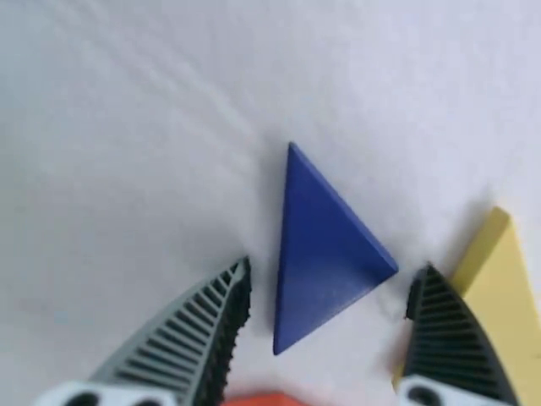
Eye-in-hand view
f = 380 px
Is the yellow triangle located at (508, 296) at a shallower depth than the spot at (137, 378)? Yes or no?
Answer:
no
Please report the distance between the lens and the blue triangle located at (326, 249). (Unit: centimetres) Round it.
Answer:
Somewhere near 11 centimetres.
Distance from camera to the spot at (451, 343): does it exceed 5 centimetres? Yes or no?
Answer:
yes
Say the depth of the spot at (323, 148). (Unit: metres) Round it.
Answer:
It's about 0.11 metres away.
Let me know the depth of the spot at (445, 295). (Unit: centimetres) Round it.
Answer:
It's roughly 10 centimetres from the lens.
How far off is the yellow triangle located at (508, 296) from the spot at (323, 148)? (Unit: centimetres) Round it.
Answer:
They're about 7 centimetres apart.
